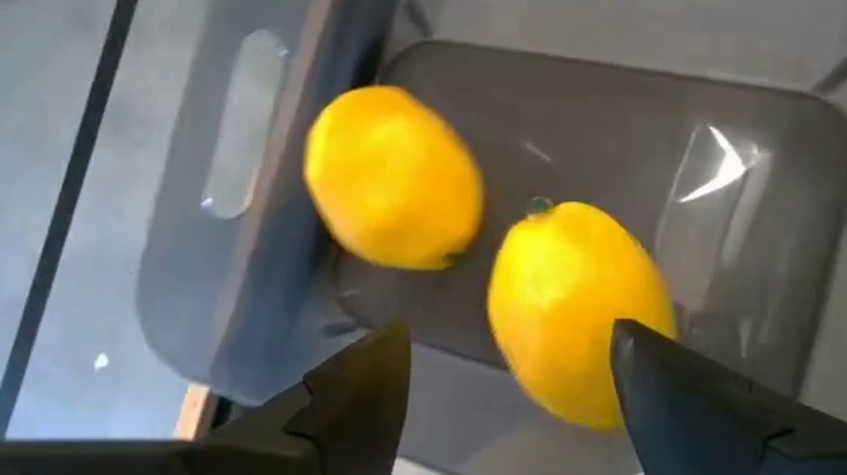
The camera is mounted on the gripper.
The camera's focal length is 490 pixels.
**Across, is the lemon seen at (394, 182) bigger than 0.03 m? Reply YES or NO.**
YES

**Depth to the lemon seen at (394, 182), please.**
around 5.7 in

